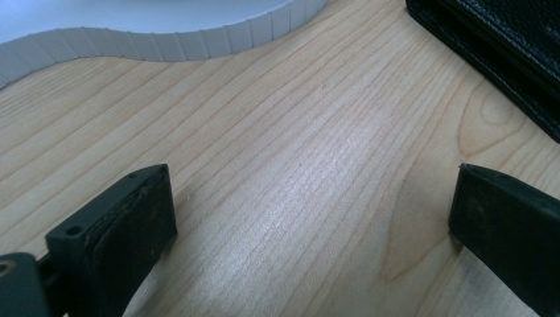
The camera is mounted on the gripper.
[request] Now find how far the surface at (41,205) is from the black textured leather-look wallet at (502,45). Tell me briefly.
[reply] About 0.181 m, straight-line.
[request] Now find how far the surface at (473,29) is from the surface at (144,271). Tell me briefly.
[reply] About 0.147 m, straight-line.
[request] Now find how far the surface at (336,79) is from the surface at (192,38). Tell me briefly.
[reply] About 0.064 m, straight-line.
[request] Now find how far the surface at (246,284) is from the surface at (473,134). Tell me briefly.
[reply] About 0.101 m, straight-line.
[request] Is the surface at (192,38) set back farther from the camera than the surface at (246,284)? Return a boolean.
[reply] True
